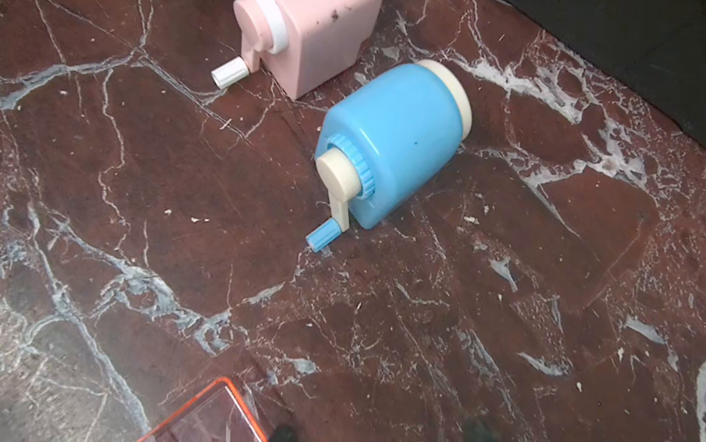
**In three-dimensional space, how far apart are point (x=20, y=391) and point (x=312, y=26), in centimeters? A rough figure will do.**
22

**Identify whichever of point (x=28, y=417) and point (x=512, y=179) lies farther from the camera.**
point (x=512, y=179)

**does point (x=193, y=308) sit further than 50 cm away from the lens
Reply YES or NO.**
NO.

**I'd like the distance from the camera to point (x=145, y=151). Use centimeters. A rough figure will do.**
27

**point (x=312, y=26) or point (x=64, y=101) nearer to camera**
point (x=312, y=26)

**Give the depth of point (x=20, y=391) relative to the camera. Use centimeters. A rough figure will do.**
23

